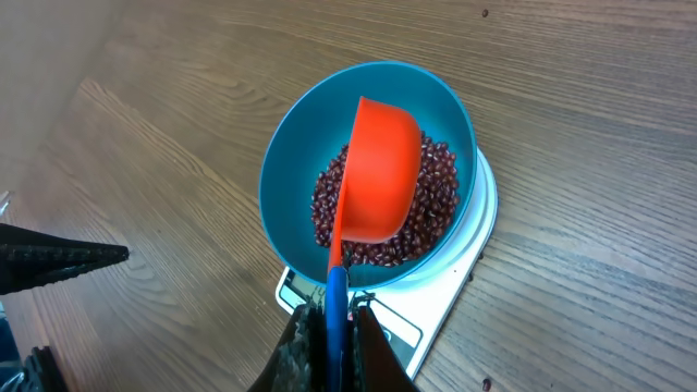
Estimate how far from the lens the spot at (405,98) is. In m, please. I'd estimate 0.279 m.
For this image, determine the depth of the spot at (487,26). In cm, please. 34.8 cm from the camera.
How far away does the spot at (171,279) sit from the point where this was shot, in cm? About 45.3 cm from the camera.
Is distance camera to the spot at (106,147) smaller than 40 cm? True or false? false
